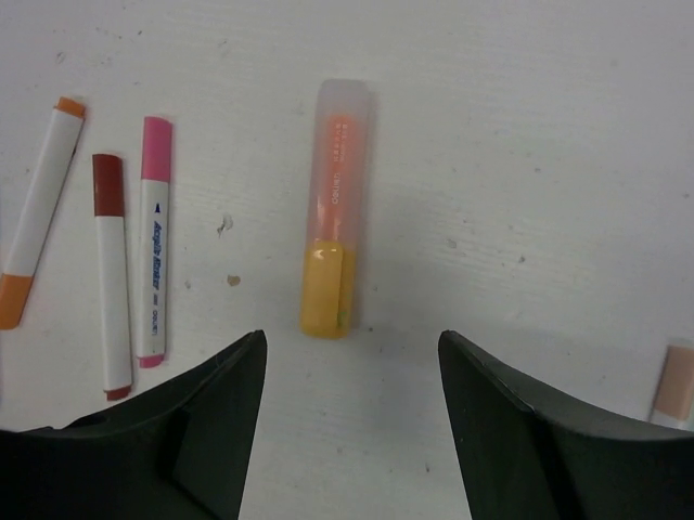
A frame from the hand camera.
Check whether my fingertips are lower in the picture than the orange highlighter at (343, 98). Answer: Yes.
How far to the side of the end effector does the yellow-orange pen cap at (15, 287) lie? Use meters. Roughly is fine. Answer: Left 0.17 meters.
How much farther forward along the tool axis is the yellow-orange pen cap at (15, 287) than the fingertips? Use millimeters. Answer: 47 millimeters.
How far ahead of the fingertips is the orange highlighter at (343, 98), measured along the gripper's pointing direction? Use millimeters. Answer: 103 millimeters.
